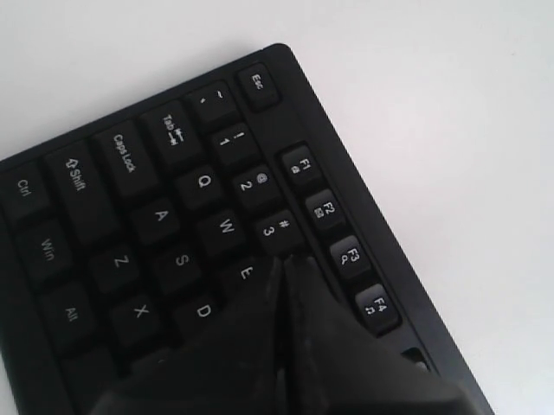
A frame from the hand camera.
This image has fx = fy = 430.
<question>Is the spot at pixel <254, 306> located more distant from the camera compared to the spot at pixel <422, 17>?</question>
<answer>no</answer>
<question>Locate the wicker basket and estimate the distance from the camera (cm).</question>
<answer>no wicker basket visible</answer>
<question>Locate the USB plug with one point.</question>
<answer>not in the image</answer>
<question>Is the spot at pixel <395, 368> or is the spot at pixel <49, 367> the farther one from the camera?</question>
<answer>the spot at pixel <49, 367></answer>
